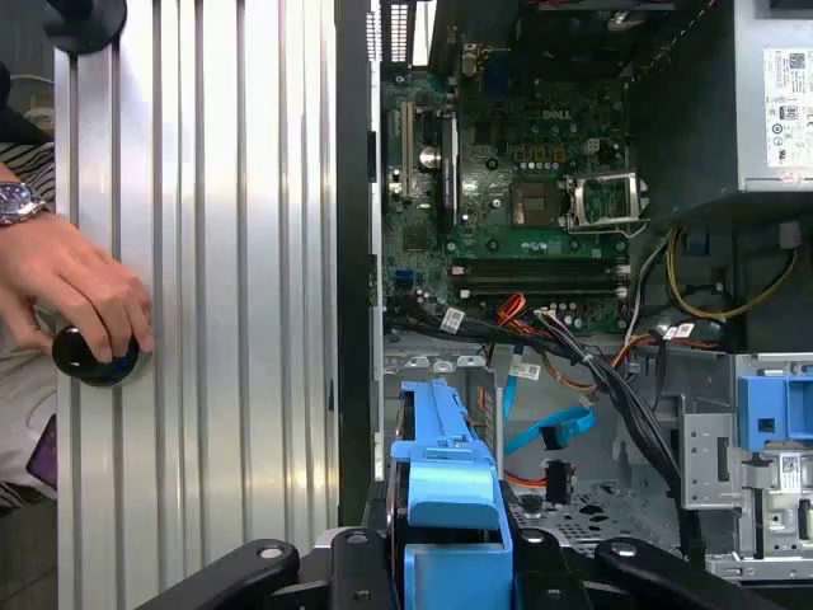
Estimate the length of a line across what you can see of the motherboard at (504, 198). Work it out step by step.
Real size ~ 20.8 cm
Edge pixels: (495, 307), (514, 83)
Size in the image = sqrt((514 - 495)**2 + (307 - 83)**2) = 225 px
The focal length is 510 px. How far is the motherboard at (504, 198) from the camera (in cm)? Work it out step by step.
Depth = focal length * real size / size in the image = 510 * 20.8 / 225 = 47.1 cm
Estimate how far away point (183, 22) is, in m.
0.477
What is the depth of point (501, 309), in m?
0.413
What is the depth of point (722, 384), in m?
0.330
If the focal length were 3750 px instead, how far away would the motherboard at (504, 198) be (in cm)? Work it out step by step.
Depth = focal length * real size / size in the image = 3750 * 20.8 / 225 = 346.7 cm
